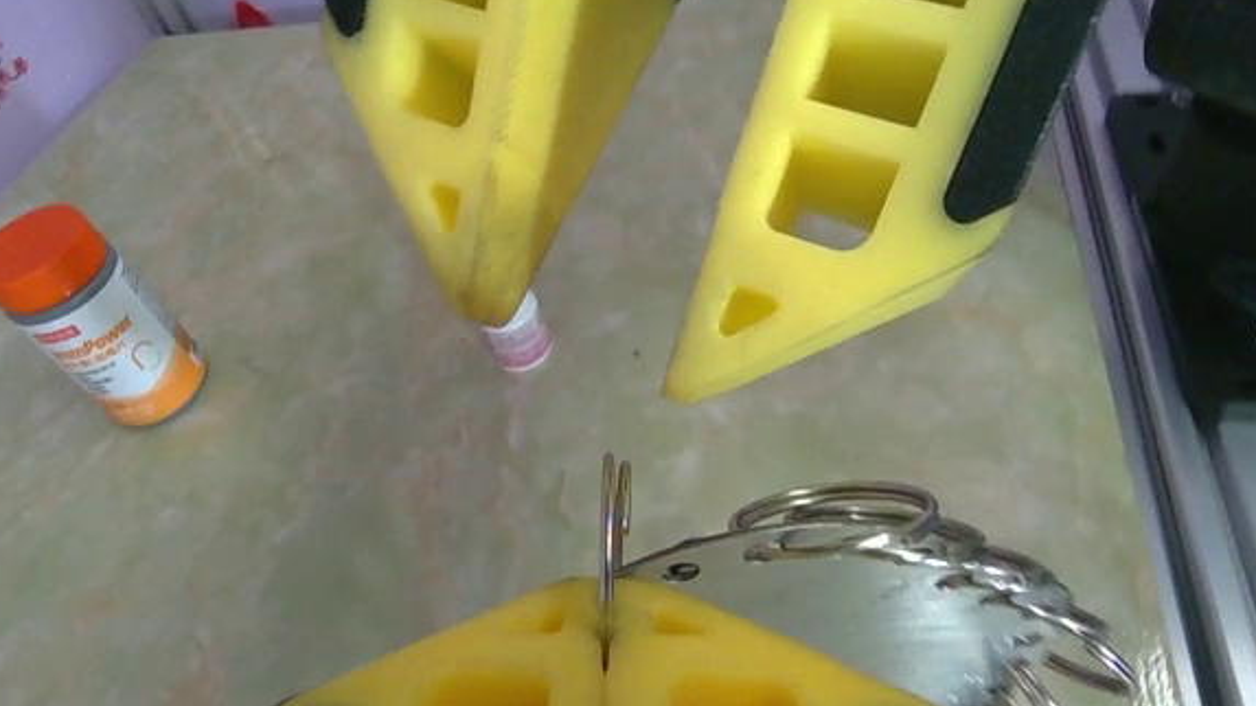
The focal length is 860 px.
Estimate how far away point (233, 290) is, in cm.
49.9
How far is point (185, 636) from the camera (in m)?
0.35
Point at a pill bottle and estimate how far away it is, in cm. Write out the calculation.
Pixel: (49, 268)
Endpoints: (6, 227), (185, 405)
Size in the image = sqrt((185 - 6)^2 + (405 - 227)^2) = 252 px
Actual size ≈ 11.4 cm
Distance from the camera = focal length * actual size / size in the image = 860 * 11.4 / 252 = 38.9 cm
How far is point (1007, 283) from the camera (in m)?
0.39
